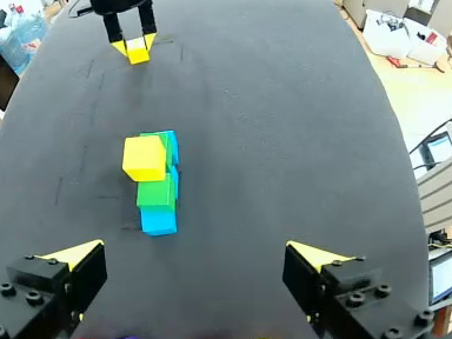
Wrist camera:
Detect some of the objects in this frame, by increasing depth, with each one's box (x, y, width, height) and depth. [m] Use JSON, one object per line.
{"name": "green cube", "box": [137, 173, 38, 39], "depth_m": 0.218}
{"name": "blue cube", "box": [140, 208, 37, 29], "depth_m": 0.235}
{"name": "green cube", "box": [140, 132, 33, 39], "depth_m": 0.245}
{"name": "white box", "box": [363, 9, 48, 50], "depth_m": 1.260}

